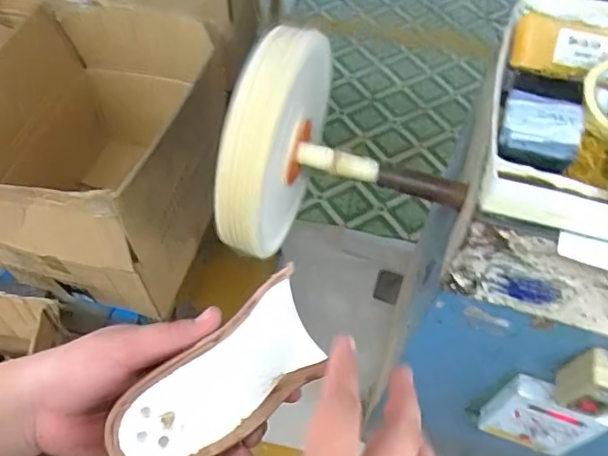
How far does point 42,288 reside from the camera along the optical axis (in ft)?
3.956

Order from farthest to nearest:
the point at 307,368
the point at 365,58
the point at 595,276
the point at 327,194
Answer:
the point at 365,58 > the point at 327,194 > the point at 595,276 > the point at 307,368

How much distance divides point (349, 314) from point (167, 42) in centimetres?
96.0

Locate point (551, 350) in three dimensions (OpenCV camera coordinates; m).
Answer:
(0.326, 0.164, 0.716)

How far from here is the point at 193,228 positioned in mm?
1266

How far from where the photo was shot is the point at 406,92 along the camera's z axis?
2.173 metres

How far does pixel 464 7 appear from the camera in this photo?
8.564 feet

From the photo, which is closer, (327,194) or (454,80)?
(327,194)

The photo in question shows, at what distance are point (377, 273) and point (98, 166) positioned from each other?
0.866 meters

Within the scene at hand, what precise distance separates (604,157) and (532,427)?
483 millimetres

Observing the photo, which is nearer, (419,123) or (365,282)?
(365,282)

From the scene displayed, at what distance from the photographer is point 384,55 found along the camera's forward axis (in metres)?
2.259

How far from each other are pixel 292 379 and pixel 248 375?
1.32 inches

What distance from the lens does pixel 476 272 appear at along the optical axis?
2.035 ft

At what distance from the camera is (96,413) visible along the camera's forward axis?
1.126 ft

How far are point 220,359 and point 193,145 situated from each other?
2.859ft

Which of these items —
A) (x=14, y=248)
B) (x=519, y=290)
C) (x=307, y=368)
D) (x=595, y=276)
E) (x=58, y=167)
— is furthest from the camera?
(x=58, y=167)

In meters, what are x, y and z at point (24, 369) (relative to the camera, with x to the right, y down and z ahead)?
(-0.187, 0.095, 0.343)

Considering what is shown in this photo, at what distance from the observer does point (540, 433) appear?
84.8 cm

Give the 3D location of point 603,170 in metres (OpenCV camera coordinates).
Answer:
(0.301, -0.056, 0.560)

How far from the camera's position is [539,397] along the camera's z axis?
77.3 centimetres

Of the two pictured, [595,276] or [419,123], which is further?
[419,123]

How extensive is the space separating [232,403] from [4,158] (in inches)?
36.36
